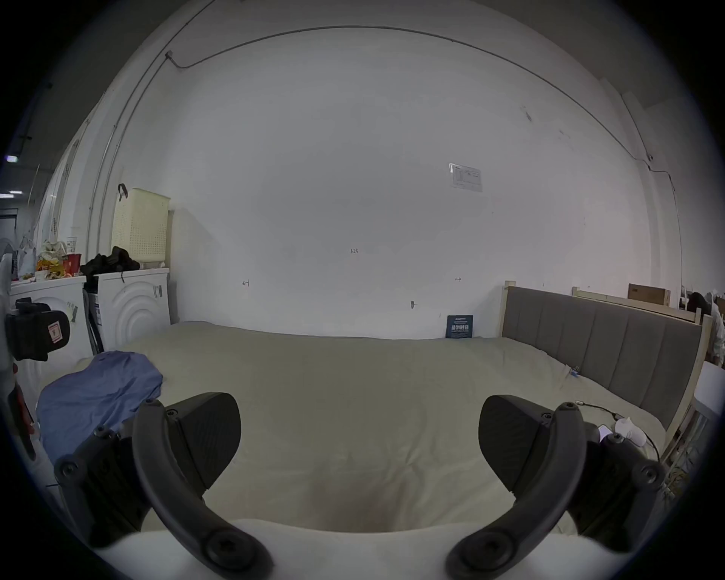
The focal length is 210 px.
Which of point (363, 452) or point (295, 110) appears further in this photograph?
point (295, 110)

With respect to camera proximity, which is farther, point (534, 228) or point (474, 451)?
point (534, 228)

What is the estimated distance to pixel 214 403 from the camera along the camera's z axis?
0.220 ft

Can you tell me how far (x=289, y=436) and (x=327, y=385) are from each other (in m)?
0.245

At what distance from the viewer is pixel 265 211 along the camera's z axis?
1116 millimetres

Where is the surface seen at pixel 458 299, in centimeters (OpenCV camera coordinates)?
(56.6, 5.3, 117.8)

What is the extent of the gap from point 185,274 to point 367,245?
1.247 metres

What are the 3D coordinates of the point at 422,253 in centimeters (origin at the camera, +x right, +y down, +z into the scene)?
(33.4, -20.5, 115.1)

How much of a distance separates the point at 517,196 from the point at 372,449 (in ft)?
5.208

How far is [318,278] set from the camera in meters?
1.157

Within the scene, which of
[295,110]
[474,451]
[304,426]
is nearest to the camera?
[474,451]

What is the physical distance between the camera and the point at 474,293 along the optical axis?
3.858 ft

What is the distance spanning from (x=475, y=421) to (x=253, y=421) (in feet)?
1.777

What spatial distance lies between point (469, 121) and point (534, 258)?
3.430 ft

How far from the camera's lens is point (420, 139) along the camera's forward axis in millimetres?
1074

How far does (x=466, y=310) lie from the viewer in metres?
1.185

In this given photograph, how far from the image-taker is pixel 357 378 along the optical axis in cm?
67.7

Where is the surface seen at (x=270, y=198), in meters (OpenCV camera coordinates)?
(-0.539, -0.541, 1.108)

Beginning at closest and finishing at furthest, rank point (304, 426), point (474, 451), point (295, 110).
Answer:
point (474, 451), point (304, 426), point (295, 110)

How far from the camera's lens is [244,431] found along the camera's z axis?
364 mm

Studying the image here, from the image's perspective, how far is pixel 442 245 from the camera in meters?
1.147

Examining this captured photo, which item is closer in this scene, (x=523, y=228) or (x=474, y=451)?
(x=474, y=451)

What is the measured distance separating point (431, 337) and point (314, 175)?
1161mm
